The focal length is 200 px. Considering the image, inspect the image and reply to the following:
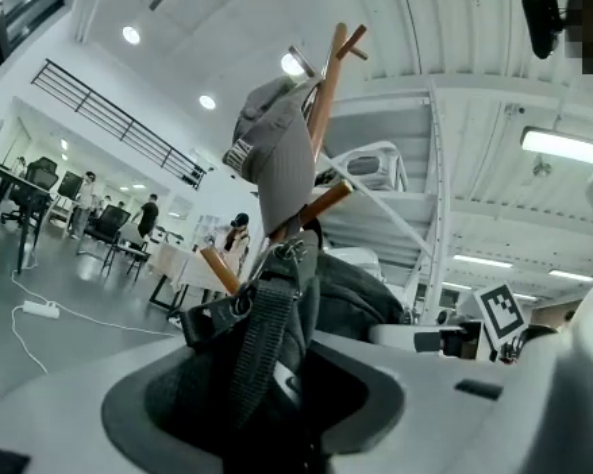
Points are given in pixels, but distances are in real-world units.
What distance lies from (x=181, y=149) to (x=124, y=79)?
73.59 inches

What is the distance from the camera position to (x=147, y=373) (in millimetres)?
51

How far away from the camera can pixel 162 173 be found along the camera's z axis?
133.64 inches

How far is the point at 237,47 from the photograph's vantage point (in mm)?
2432

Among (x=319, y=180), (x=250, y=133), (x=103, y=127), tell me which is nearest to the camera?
(x=250, y=133)

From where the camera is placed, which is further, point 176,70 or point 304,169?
point 176,70

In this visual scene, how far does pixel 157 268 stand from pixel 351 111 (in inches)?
73.24

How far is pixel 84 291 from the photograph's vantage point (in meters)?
1.016

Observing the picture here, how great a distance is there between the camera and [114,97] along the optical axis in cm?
226.4

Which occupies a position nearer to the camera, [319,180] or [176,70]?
[319,180]

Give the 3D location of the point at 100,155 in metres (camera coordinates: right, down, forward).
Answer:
(-3.461, -1.522, 2.455)

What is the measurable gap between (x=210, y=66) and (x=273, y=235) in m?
4.161

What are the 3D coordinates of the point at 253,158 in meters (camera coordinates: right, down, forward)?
(-0.048, -0.093, 0.228)

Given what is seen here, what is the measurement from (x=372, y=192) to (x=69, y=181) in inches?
132.81

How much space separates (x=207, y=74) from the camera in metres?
2.884

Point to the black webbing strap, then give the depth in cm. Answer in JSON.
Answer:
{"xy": [265, 323], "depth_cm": 8.1}

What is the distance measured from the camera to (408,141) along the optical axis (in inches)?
33.03

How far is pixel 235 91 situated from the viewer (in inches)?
125.86
